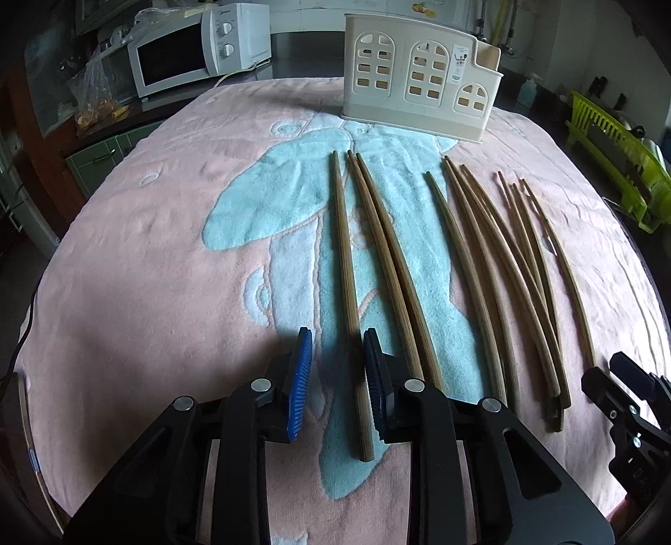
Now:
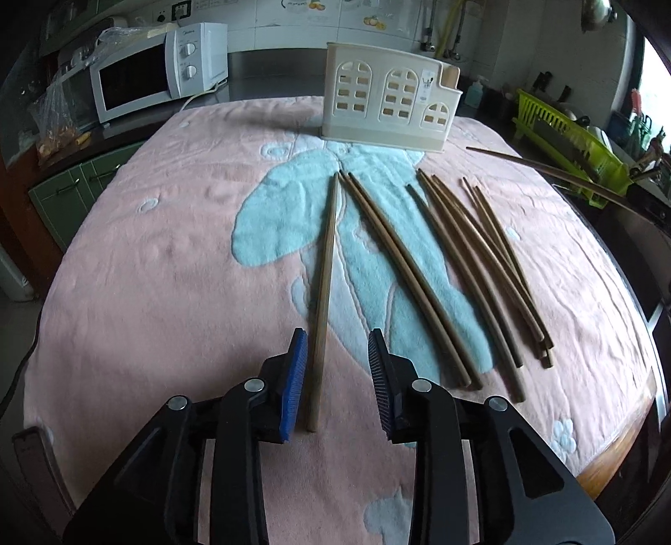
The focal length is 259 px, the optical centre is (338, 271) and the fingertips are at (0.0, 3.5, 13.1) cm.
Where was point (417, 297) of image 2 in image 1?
[395, 312]
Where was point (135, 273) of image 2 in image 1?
[117, 246]
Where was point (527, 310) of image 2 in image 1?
[546, 350]
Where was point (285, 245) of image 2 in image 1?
[257, 229]
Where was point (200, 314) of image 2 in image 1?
[151, 295]
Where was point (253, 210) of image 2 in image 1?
[238, 189]
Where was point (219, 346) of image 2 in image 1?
[160, 332]
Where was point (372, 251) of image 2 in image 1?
[357, 247]
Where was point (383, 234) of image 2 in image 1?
[374, 225]
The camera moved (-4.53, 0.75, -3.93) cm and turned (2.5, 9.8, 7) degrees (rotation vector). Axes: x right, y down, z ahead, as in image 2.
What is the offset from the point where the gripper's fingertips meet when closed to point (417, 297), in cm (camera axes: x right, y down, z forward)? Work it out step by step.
Match in image 1: (395, 312)
Lens distortion: small
Corrected for the turn = (395, 312) rotated by (-2.5, -9.8, -7) degrees = (355, 318)
Disparity in x = 355 - 417 = -62 px
Pixels from centre = 355 - 338 = 17 px
Depth = (focal length · move right - pixels from centre · move ahead) / disparity = (259 · (-4.53) - 17 · (-3.93)) / (-62) = (-1173.27 - (-66.81)) / (-62) = -1106.46 / (-62) = 17.8 cm
Right of the camera ≈ 5.6 cm
Down from the camera ≈ 1.9 cm
Offset = (right, down, depth) - fingertips = (5.6, 1.9, 17.8) - (0.0, 3.5, 13.1) = (5.6, -1.6, 4.7) cm
Between the fingers? no
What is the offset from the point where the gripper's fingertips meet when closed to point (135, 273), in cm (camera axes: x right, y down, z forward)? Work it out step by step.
Match in image 1: (117, 246)
Lens distortion: too large to triangulate
Depth ≈ 16.3 cm
Right of the camera ≈ -16.4 cm
Down from the camera ≈ 0.2 cm
Offset = (right, down, depth) - fingertips = (-16.4, 0.2, 16.3) - (0.0, 3.5, 13.1) = (-16.4, -3.3, 3.2) cm
Between the fingers? no
